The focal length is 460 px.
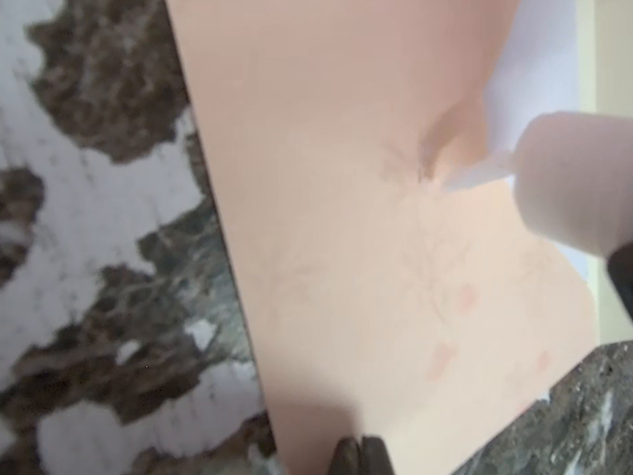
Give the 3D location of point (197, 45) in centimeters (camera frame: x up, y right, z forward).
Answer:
(2.8, -1.8, 7.0)

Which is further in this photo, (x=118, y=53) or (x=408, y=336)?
(x=408, y=336)

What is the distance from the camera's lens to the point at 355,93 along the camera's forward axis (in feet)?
0.272

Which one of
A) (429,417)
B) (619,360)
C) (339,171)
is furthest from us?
(619,360)

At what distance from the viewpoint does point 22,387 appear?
2.71 inches

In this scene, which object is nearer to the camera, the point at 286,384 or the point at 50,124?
the point at 50,124

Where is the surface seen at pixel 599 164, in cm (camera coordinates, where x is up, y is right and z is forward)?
(1.1, 4.4, 6.6)

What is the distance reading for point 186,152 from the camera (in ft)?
0.239

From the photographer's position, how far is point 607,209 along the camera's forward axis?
0.066 meters

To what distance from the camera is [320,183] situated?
0.084 m

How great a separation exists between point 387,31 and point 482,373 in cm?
8.4

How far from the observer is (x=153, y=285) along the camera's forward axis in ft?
0.244

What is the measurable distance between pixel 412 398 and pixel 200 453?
48mm

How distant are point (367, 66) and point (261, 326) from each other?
4.9 cm

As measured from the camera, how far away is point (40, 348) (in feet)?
0.226

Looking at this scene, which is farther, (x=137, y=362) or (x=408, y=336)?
(x=408, y=336)

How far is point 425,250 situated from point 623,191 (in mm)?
43

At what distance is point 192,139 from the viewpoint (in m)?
0.073

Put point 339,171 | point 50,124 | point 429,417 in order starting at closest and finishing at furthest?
point 50,124 < point 339,171 < point 429,417

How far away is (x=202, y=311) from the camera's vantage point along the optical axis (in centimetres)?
7.9

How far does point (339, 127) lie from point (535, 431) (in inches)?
4.49

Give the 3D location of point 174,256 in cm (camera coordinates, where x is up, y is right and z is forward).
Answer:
(-0.2, -2.2, 7.5)

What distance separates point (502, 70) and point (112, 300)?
8.9 centimetres
